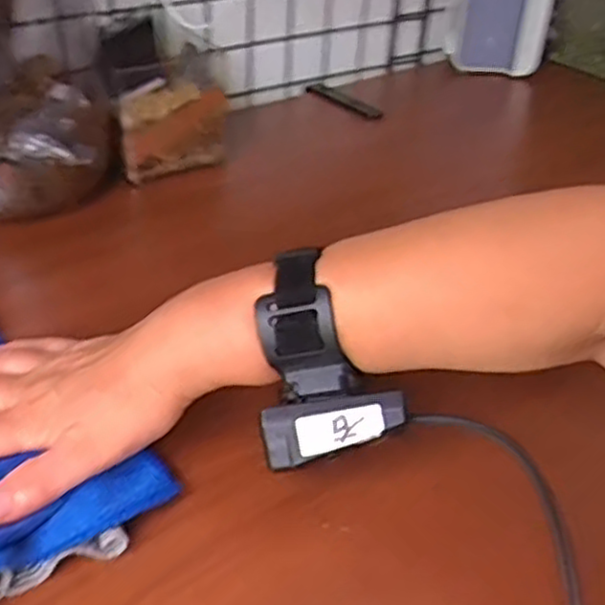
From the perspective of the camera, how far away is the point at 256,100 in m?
0.817

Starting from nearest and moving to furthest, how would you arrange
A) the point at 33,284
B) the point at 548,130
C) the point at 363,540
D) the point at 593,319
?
the point at 593,319 → the point at 363,540 → the point at 33,284 → the point at 548,130

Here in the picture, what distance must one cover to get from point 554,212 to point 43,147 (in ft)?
1.327

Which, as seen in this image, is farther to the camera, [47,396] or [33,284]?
[33,284]

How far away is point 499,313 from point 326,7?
58.1cm

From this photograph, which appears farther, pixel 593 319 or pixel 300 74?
pixel 300 74

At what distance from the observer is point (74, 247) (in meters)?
0.638

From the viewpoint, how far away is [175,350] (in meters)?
0.354

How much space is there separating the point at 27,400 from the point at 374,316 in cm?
18.2

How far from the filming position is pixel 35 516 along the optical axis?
343 millimetres

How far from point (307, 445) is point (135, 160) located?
0.359 metres

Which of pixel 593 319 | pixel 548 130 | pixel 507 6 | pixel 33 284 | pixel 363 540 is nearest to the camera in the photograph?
pixel 593 319

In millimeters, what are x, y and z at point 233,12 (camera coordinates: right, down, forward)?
(-69, -284, 748)

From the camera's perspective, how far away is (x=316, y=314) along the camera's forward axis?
33.5 cm

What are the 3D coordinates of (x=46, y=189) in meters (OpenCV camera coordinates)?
(-0.195, -0.086, 0.571)

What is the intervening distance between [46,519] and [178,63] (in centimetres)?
39.9

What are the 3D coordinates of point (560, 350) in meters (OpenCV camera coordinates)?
(0.108, 0.021, 0.321)

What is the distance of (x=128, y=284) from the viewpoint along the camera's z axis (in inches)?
23.89

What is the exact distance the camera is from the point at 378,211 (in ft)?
2.716

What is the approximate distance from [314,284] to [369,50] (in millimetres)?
592

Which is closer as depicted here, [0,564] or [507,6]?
[0,564]

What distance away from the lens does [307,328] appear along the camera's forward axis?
336mm

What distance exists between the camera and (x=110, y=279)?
60.6 cm
